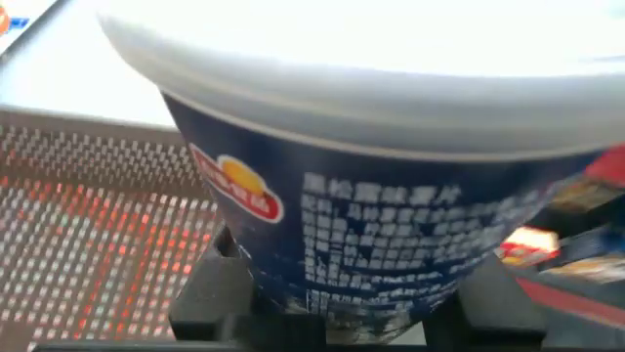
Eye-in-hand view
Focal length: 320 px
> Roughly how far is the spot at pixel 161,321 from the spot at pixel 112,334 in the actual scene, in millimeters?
40
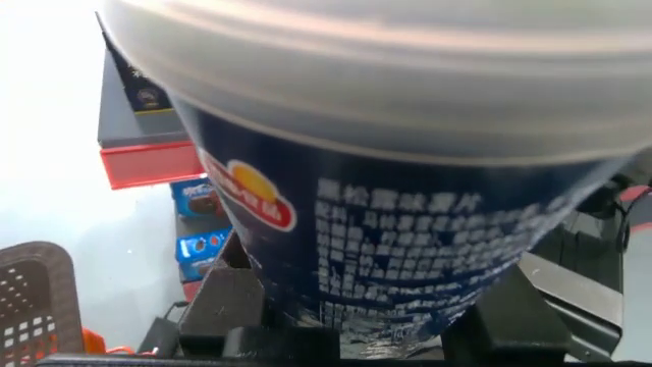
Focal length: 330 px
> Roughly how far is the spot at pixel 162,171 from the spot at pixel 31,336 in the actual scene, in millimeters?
203
